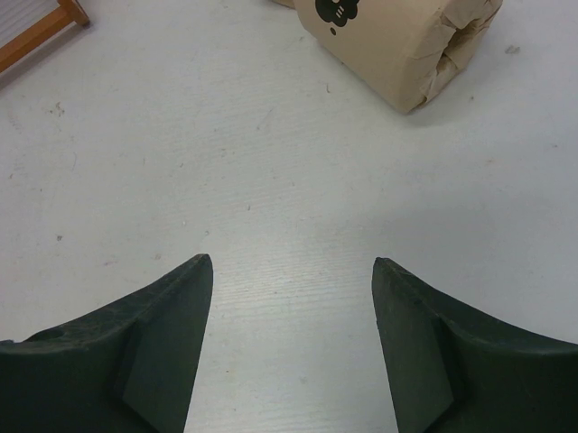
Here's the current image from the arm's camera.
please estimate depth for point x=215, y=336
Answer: roughly 11.2 in
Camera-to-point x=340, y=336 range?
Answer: roughly 10.5 in
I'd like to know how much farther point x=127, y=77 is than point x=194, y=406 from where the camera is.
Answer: roughly 3.6 in
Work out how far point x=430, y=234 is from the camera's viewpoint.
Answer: roughly 10.8 in
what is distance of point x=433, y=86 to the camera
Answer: roughly 10.7 in
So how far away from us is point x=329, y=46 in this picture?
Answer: roughly 11.3 in
